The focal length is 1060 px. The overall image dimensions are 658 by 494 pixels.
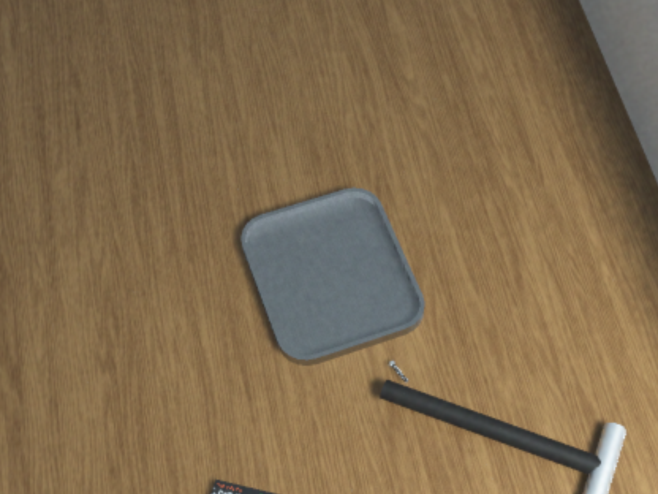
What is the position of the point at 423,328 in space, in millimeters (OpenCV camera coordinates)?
(120, 104, 1349)

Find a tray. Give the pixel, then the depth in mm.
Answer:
(331, 276), 1391 mm

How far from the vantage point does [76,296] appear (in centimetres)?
139.0

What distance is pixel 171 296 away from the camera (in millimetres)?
1386

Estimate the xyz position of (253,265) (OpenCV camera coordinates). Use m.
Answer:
(-0.098, 0.024, 1.387)

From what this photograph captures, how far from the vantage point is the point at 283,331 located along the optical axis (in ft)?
4.43

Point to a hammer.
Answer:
(524, 440)

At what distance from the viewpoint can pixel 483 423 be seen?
1251 millimetres

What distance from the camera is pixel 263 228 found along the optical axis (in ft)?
4.70

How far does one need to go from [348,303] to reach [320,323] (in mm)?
47

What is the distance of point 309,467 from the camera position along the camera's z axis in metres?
1.25

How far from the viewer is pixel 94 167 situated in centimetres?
150.0

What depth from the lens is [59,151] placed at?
1516 millimetres
